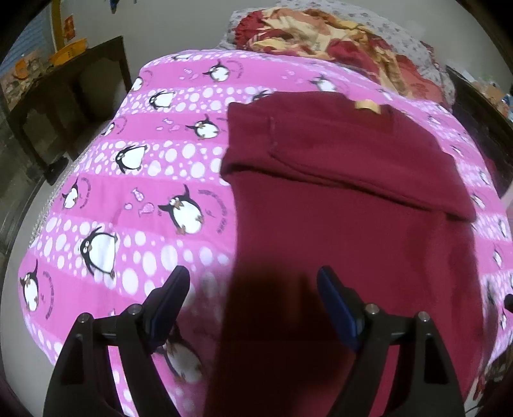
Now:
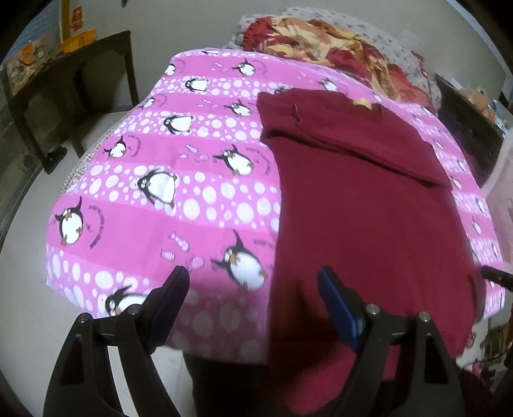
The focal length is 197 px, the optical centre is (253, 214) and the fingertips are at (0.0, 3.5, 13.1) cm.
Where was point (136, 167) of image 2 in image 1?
[81, 223]
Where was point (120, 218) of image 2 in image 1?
[66, 291]
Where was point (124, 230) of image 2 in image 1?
[70, 304]
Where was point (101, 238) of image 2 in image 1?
[53, 310]
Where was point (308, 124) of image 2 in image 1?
[287, 146]
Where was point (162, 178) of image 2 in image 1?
[102, 240]
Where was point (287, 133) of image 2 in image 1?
[253, 166]
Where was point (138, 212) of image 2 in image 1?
[80, 285]
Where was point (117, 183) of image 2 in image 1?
[64, 245]
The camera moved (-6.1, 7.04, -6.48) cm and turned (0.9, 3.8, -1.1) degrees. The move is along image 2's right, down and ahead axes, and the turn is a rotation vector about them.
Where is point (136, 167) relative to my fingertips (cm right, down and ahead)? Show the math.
Same point in image 1: (81, 223)
Lens distortion: too large to triangulate
Estimated depth ≈ 21.8 cm
Right of the camera ≈ -15.3 cm
Down from the camera ≈ -6.2 cm
Offset = (right, down, depth) - fingertips = (-15.3, -6.2, 21.8) - (0.0, 3.5, 13.1) = (-15.3, -9.7, 8.7) cm
Is that point where the fingertips would close? no
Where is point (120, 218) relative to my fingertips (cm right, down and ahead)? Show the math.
Same point in image 1: (66, 291)
Lens distortion: too large to triangulate
Estimated depth ≈ 16.9 cm
Right of the camera ≈ -13.6 cm
Down from the camera ≈ 0.4 cm
Offset = (right, down, depth) - fingertips = (-13.6, 0.4, 16.9) - (0.0, 3.5, 13.1) = (-13.6, -3.1, 3.8) cm
Is that point where the fingertips would close? no
